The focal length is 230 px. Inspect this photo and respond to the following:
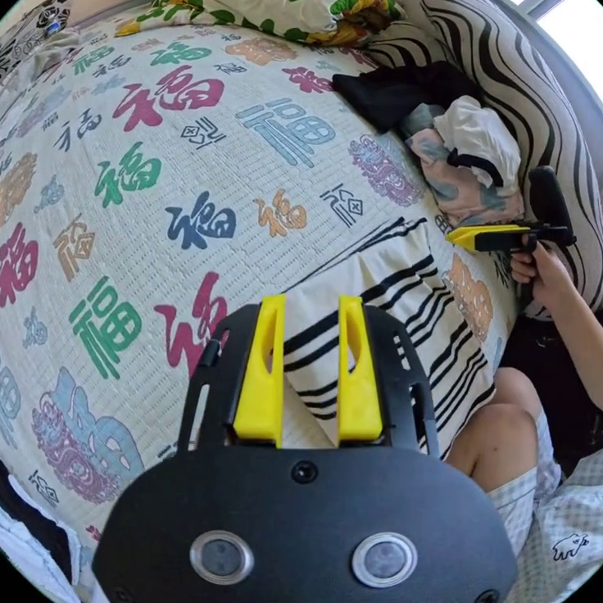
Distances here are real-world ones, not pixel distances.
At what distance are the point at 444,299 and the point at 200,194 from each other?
37.9 centimetres

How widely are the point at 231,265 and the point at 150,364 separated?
0.143 metres

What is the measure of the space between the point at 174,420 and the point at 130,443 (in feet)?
0.232

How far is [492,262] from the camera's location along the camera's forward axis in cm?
40.6

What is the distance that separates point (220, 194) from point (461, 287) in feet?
1.366

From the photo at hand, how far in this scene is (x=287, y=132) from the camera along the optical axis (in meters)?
0.306

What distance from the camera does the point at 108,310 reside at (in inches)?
8.31

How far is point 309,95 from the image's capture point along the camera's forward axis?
339 millimetres

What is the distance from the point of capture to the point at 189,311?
23.4 centimetres

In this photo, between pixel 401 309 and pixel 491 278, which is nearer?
pixel 401 309

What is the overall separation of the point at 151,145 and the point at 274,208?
21.5 centimetres

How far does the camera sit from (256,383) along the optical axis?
0.253ft

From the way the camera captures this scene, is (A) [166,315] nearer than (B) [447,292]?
Yes

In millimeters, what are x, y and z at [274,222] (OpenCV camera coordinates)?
(-33, -98, 275)

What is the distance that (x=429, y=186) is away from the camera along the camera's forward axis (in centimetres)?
38.2

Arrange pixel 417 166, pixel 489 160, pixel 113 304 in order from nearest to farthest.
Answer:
1. pixel 113 304
2. pixel 489 160
3. pixel 417 166

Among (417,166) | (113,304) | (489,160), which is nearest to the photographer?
(113,304)

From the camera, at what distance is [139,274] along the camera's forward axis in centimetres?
22.5

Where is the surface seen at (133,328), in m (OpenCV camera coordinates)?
(-0.186, 0.031, 0.217)

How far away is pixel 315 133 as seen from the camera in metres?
0.321

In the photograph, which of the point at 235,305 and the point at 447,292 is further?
the point at 447,292

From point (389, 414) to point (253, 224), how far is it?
0.839 feet

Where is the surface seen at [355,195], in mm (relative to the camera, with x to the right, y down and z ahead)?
(81, -159, 318)
